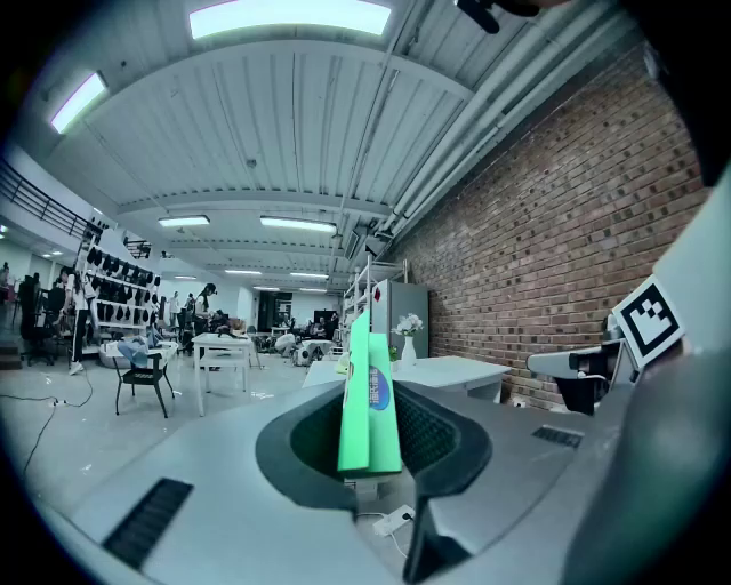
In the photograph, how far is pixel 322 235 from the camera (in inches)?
141.88

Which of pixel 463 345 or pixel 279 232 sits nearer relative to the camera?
pixel 463 345

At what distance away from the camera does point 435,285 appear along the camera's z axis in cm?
196.3

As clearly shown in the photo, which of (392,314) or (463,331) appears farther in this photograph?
(392,314)

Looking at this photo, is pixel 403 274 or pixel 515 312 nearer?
pixel 515 312

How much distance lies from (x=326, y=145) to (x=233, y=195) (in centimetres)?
161.8

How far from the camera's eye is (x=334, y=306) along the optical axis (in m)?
4.844

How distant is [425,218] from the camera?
7.170 feet

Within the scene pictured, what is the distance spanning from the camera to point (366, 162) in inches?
70.95

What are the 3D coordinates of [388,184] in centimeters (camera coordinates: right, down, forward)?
(29.7, -151.9, 214.8)

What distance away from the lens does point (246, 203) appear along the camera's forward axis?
2111 mm

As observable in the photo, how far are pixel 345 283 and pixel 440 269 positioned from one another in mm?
3294

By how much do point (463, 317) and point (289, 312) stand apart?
4356mm

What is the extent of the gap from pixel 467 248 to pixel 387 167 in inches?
54.98

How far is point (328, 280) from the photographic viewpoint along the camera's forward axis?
4.682m

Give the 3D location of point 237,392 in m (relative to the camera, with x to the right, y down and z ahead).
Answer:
(-1.794, 1.360, 1.842)

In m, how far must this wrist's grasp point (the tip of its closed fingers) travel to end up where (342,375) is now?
0.907

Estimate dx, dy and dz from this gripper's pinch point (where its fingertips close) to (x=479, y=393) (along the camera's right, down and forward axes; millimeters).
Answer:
(769, 643, 868)

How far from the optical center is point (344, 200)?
2.251m

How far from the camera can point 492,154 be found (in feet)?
3.552

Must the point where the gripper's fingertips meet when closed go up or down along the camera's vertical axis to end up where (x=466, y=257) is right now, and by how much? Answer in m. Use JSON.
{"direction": "up", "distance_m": 0.399}

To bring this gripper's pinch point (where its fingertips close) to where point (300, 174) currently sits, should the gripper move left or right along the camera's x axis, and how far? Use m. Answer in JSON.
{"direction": "left", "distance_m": 0.892}

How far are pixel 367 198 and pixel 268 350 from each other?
4.665 m

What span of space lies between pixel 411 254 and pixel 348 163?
59.98 inches

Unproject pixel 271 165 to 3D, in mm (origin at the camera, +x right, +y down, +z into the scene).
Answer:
(-1226, -1644, 1724)

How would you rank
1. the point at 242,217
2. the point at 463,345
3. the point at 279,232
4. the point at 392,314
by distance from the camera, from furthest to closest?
the point at 279,232 > the point at 242,217 > the point at 392,314 > the point at 463,345

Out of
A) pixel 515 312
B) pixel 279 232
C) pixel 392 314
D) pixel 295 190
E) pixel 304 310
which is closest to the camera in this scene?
pixel 515 312
